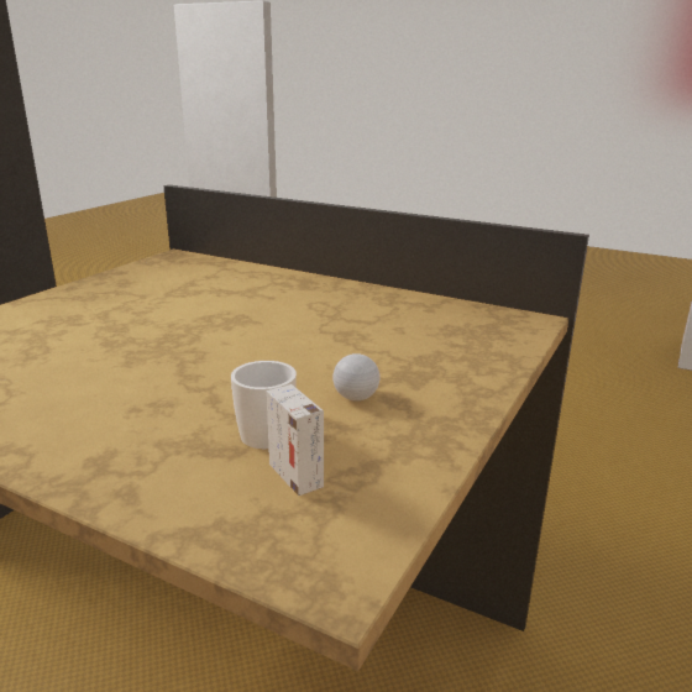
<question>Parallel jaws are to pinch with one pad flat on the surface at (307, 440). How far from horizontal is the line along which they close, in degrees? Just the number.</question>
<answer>0</answer>
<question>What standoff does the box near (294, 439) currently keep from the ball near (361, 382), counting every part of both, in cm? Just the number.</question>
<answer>13.9</answer>
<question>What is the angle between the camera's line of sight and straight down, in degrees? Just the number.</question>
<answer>66</answer>
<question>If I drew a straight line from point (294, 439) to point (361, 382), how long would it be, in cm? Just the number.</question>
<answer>21.3</answer>
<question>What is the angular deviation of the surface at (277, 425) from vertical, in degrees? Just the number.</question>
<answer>0</answer>
